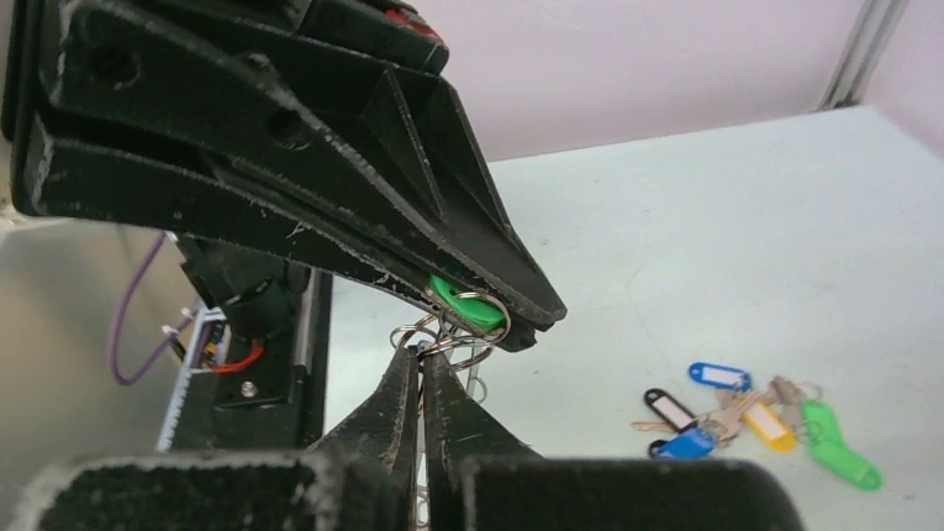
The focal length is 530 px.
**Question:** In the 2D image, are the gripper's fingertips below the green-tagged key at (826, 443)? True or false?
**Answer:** False

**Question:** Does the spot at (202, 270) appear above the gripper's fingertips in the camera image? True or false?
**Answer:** True

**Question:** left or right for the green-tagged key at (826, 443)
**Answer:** Right

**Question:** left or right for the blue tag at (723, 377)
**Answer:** Right

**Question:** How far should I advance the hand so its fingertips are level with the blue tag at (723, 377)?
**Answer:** 5.9 in

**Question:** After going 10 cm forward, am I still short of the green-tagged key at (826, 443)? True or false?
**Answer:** False

